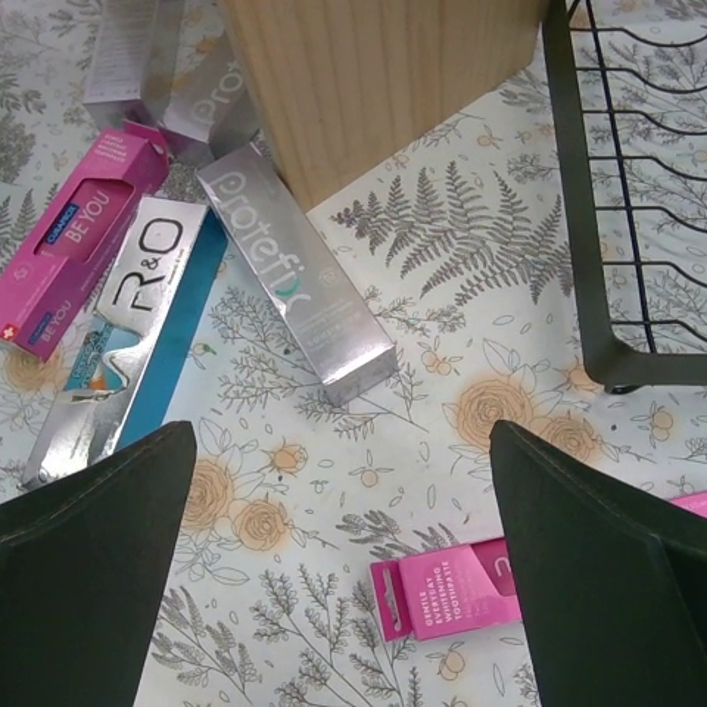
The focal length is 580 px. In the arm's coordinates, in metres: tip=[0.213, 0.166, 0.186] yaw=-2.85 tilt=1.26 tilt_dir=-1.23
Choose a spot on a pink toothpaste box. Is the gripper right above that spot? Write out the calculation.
Pink toothpaste box: pixel (451, 589)
Going straight down, the gripper lands at: (388, 518)
Offset right in the picture ≈ 0.030 m
Offset up in the picture ≈ -0.036 m
Picture right, in the arm's axes = (cos(yaw), sin(yaw)) = (cos(-2.85), sin(-2.85)) = (-0.958, -0.287)
Picture up, in the arm's axes = (-sin(yaw), cos(yaw)) = (0.287, -0.958)
Move = offset right × picture right + offset up × picture up = 0.030 × (-0.958, -0.287) + (-0.036) × (0.287, -0.958) = (-0.039, 0.026) m
Target = tip + move = (0.213, 0.166) + (-0.039, 0.026) = (0.174, 0.192) m
Distance to move = √((-0.039)² + 0.026²) = 0.047 m
Lined up (within 0.02 m)? 0.047 ≥ 0.02, so no
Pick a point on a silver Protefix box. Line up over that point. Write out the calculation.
Silver Protefix box: pixel (140, 30)
Going straight down, the gripper lands at: (388, 518)
Offset right in the picture ≈ -0.166 m
Offset up in the picture ≈ 0.337 m
Picture right, in the arm's axes = (cos(yaw), sin(yaw)) = (cos(-2.85), sin(-2.85)) = (-0.958, -0.287)
Picture up, in the arm's axes = (-sin(yaw), cos(yaw)) = (0.287, -0.958)
Move = offset right × picture right + offset up × picture up = -0.166 × (-0.958, -0.287) + 0.337 × (0.287, -0.958) = (0.256, -0.275) m
Target = tip + move = (0.213, 0.166) + (0.256, -0.275) = (0.469, -0.109) m
Distance to move = √(0.256² + (-0.275)²) = 0.376 m
Lined up already (within 0.02 m)? 0.376 ≥ 0.02, so no
